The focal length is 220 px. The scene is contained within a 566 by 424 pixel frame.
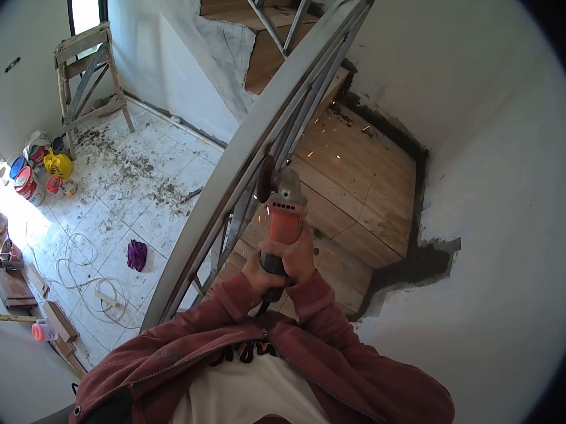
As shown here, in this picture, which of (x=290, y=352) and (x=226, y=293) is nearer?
(x=290, y=352)

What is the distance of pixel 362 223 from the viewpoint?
89.4cm

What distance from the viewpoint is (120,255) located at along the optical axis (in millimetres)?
1416

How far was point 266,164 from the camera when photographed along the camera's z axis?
1.241 feet

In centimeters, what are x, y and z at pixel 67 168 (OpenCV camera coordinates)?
(-234.1, -49.0, 145.3)

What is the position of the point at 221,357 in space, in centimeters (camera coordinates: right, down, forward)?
(-7.2, 18.1, 21.9)

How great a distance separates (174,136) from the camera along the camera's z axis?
6.945 feet

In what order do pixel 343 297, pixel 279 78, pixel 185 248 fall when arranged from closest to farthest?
pixel 279 78
pixel 185 248
pixel 343 297

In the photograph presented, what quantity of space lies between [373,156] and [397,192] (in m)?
0.237

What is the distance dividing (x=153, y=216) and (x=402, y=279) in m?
1.863

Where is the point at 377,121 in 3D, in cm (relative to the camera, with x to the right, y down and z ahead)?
(64.6, -60.2, 127.8)

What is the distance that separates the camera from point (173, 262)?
301mm

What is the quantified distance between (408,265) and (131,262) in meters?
1.887

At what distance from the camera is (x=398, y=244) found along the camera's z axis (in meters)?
0.917

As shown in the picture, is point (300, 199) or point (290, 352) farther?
point (300, 199)

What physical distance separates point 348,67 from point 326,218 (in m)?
0.899

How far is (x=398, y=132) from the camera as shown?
1240 millimetres

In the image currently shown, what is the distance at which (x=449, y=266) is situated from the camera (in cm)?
60.0

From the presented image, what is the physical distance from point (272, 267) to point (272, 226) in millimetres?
73

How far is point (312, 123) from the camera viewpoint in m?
1.055

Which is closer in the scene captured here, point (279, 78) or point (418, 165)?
point (279, 78)

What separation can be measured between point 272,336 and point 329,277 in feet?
2.528

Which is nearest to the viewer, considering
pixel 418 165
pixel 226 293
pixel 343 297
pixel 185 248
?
pixel 185 248
